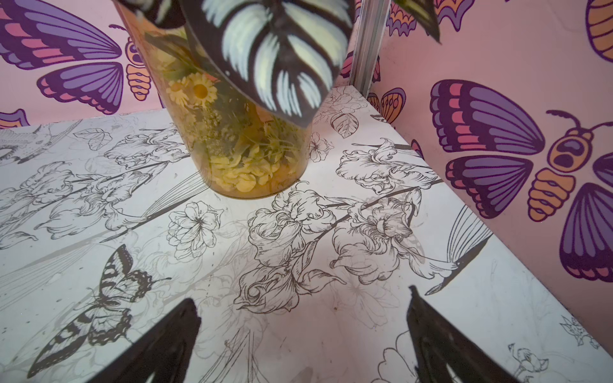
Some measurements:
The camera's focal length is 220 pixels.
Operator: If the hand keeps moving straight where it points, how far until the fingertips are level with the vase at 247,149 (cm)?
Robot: 13.7
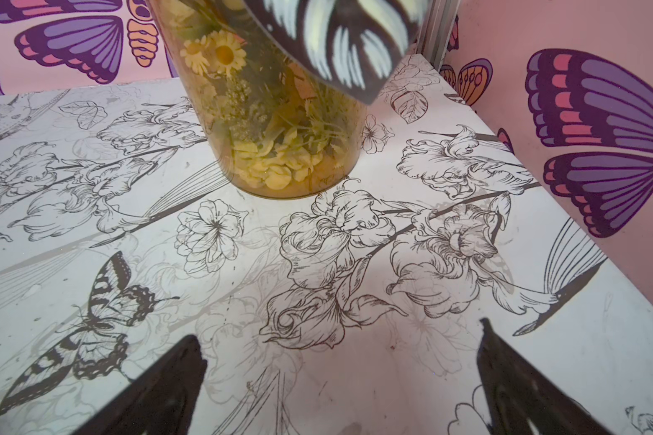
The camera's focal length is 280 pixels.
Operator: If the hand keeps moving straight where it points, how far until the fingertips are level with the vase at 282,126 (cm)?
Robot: 13.6
